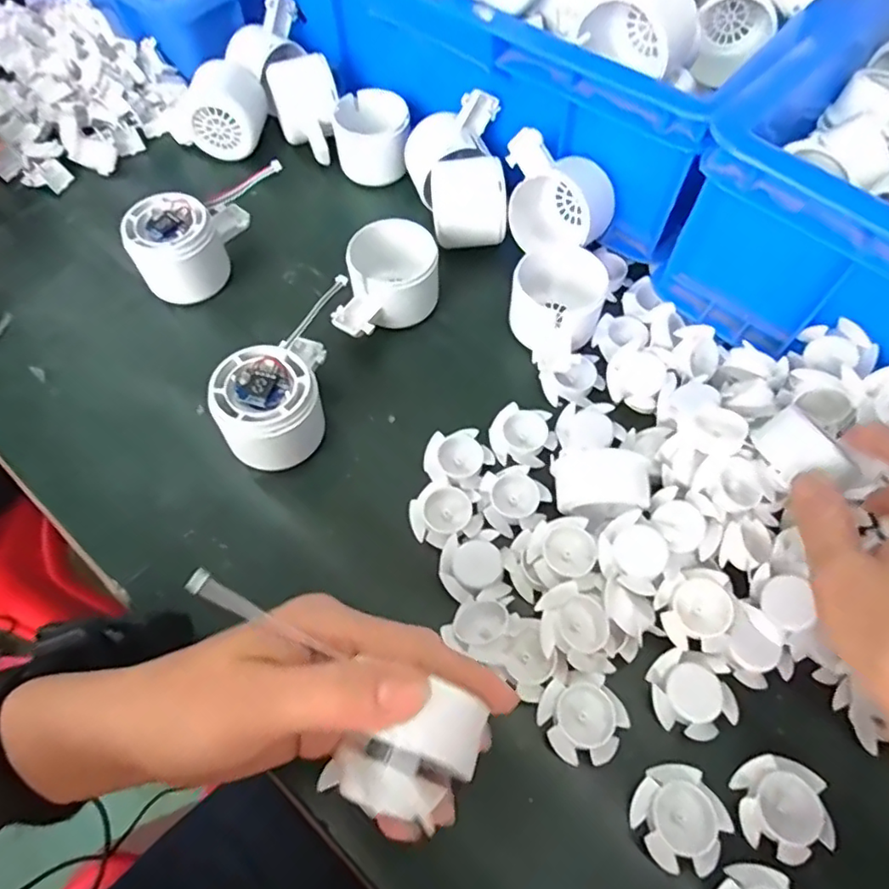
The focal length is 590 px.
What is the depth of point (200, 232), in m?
0.394
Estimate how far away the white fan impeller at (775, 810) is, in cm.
26.9
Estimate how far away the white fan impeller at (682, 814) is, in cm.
26.5
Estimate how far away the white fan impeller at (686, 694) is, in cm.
29.1
